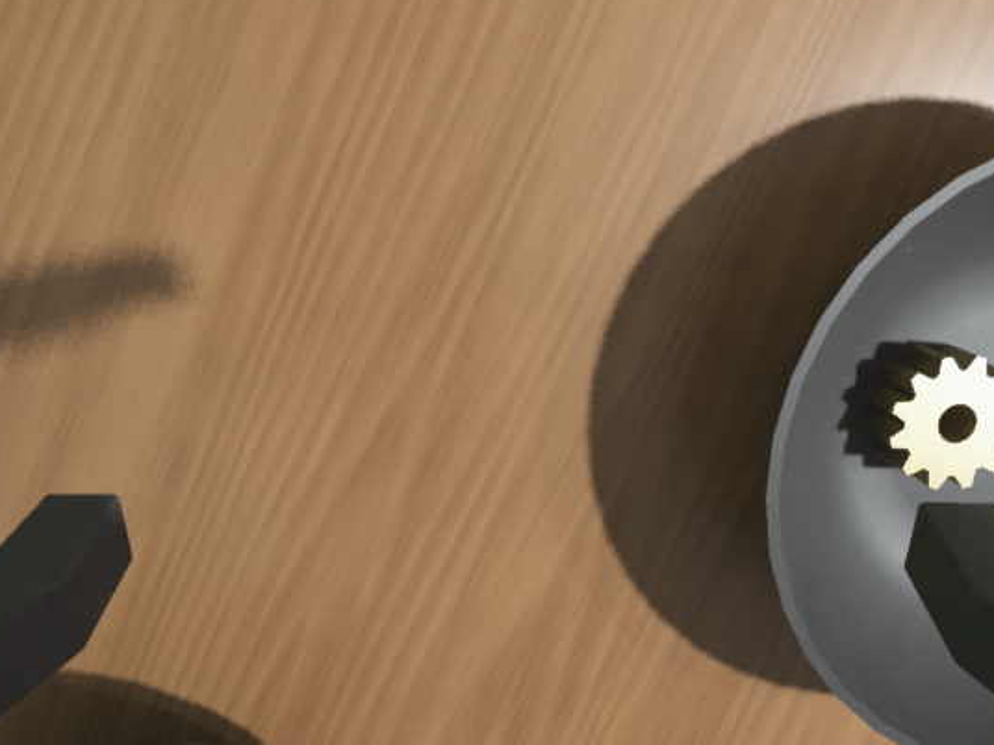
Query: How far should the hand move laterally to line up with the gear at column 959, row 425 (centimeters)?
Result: 12.0 right
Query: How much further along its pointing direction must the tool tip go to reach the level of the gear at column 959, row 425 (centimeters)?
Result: 11.6
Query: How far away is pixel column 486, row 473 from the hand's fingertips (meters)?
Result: 0.130
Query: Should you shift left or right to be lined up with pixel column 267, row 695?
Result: left
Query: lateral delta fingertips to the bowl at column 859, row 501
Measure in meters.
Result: 0.097 right
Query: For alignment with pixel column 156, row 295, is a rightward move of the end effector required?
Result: No.
